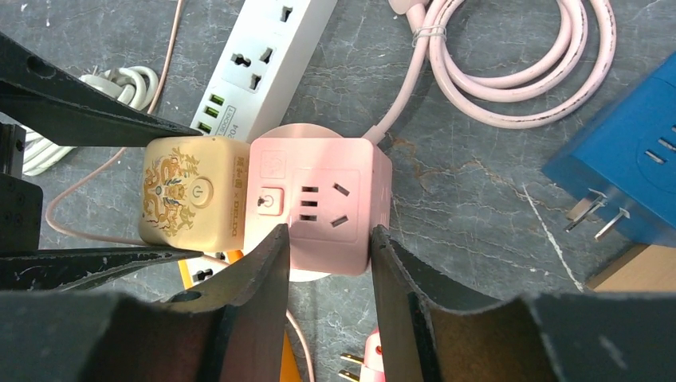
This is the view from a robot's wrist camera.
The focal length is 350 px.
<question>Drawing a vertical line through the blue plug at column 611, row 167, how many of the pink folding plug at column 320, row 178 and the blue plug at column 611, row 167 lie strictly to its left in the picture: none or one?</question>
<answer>One.</answer>
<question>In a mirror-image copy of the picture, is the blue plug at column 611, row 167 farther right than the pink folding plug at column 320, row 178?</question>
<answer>No.</answer>
